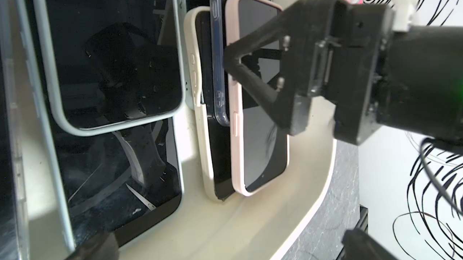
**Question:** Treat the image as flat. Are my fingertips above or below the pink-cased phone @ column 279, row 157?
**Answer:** The fingertips appear below the pink-cased phone @ column 279, row 157 in the image.

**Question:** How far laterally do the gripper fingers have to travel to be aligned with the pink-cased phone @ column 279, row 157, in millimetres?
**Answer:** 48 mm to the right, more or less.

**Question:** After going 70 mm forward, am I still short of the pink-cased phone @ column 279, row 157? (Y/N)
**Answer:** Y

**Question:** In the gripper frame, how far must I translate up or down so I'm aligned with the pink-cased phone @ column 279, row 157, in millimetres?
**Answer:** Shift 58 mm down.

